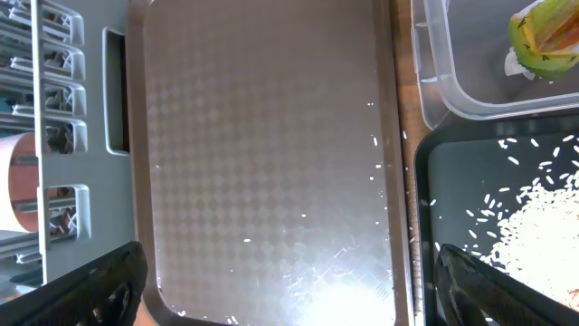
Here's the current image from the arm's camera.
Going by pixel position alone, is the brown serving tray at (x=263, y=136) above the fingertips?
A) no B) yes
B)
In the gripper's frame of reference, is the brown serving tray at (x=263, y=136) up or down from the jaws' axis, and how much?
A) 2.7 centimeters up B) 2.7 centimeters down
B)
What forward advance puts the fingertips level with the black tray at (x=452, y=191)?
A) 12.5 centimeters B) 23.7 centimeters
A)
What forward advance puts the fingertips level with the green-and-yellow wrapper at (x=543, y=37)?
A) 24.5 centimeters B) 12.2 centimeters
B)
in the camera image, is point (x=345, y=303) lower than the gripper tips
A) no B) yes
B)
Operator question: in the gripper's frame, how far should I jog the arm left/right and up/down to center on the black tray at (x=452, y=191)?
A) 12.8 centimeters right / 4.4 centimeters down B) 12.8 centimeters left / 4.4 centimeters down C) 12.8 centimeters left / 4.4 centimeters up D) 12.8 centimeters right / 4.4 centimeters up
A)
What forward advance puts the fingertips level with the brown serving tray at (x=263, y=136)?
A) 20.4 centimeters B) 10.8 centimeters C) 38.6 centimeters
A)
